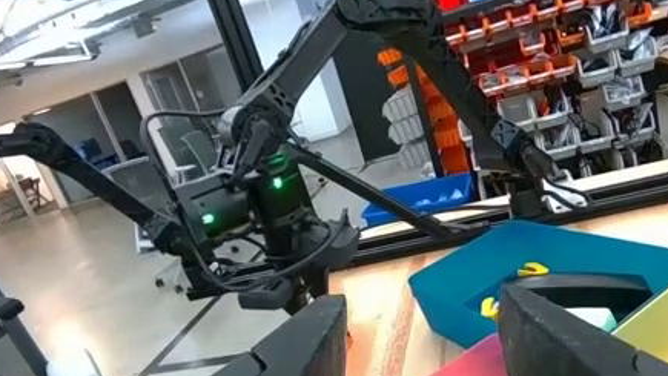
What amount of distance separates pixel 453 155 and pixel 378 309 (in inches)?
88.49

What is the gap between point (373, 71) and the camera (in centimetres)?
453.8

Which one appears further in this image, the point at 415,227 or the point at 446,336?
the point at 415,227

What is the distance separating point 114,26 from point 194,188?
4955mm

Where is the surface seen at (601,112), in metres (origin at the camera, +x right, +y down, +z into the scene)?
(1.207, -0.341, 2.162)

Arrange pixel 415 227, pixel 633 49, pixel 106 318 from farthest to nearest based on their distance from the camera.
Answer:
pixel 106 318
pixel 633 49
pixel 415 227

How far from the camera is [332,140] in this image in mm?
5455

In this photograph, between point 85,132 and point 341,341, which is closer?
point 341,341

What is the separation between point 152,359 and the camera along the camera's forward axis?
2.685m

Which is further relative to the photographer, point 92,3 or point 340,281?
point 92,3

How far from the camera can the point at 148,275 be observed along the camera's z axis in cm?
403.7

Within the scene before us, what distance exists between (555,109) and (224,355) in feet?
6.519

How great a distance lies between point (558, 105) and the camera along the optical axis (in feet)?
7.208

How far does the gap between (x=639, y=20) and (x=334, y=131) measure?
12.144ft

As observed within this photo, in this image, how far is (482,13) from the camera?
2182mm

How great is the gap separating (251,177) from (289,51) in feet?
0.489

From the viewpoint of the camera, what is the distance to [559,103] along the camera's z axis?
219.1 cm

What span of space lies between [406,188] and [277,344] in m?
2.750

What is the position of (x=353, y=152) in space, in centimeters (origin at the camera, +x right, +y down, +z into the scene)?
(22.3, -36.5, 526.9)

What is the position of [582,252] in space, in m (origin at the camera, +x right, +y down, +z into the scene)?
(0.288, 0.074, 0.547)

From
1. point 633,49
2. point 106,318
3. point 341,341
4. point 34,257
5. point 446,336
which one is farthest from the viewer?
point 34,257

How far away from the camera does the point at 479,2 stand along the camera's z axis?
7.037 ft

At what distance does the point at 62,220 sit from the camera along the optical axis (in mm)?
4763
